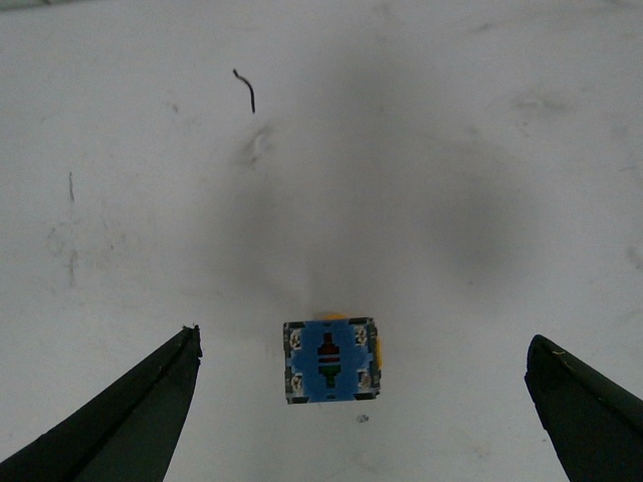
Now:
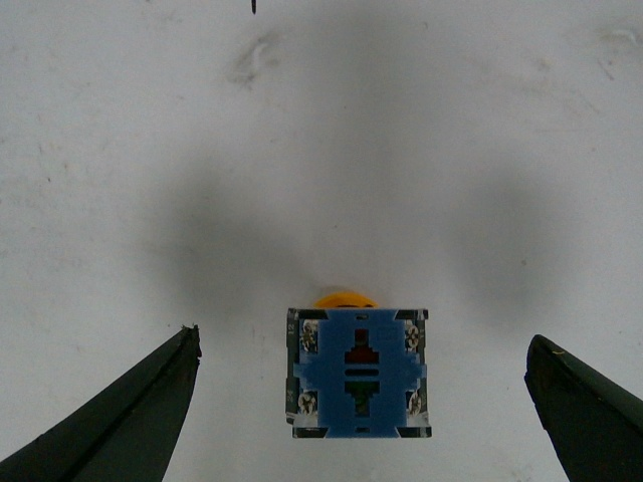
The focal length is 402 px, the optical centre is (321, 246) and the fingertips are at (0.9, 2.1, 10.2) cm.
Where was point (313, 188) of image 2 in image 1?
[305, 238]
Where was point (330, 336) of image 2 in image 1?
[307, 338]
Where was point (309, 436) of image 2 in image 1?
[298, 402]
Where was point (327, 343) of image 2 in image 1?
[306, 343]
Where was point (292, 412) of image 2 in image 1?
[288, 391]
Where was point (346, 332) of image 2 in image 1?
[317, 335]
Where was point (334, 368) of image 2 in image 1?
[311, 358]
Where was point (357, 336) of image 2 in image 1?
[325, 337]
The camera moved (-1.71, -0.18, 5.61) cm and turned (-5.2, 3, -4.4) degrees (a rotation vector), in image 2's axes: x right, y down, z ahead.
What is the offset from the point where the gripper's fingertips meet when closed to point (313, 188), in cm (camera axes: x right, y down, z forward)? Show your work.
Same point in image 1: (305, 238)
Lens distortion: small
With the camera's turn undone = (305, 238) rotated by (5.2, -3, 4.4) degrees = (286, 199)
Disparity in x = 286 - 313 = -27 px
Pixels from centre = 286 - 321 = -35 px
Depth = (focal length × move right - pixels from centre × move ahead) / disparity = (402 × (-1.71) - (-35) × 5.61) / (-27) = (-687.42 - (-196.35)) / (-27) = -491.07 / (-27) = 18.2 cm
Right of the camera = (x - centre x) × depth / focal length = (313 - 321) × 18.2 / 402 = -0.4 cm
Down from the camera = (y - centre y) × depth / focal length = (188 - 246) × 18.2 / 402 = -2.6 cm
From the fingertips = (right, down, depth) - fingertips = (-0.4, -2.6, 18.2) - (0.9, 2.1, 10.2) = (-1.3, -4.7, 8.0) cm
Between the fingers? no
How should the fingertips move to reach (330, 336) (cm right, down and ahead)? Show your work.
Same point in image 1: (307, 338)
Lens distortion: small
With the camera's turn undone = (307, 338) rotated by (5.2, -3, 4.4) degrees = (281, 298)
Disparity in x = 281 - 330 = -49 px
Pixels from centre = 281 - 321 = -40 px
Depth = (focal length × move right - pixels from centre × move ahead) / disparity = (402 × (-1.71) - (-40) × 5.61) / (-49) = (-687.42 - (-224.4)) / (-49) = -463.02 / (-49) = 9.4 cm
Right of the camera = (x - centre x) × depth / focal length = (330 - 321) × 9.4 / 402 = 0.2 cm
Down from the camera = (y - centre y) × depth / focal length = (336 - 246) × 9.4 / 402 = 2.1 cm
From the fingertips = (right, down, depth) - fingertips = (0.2, 2.1, 9.4) - (0.9, 2.1, 10.2) = (-0.7, 0.0, -0.8) cm
Between the fingers? yes
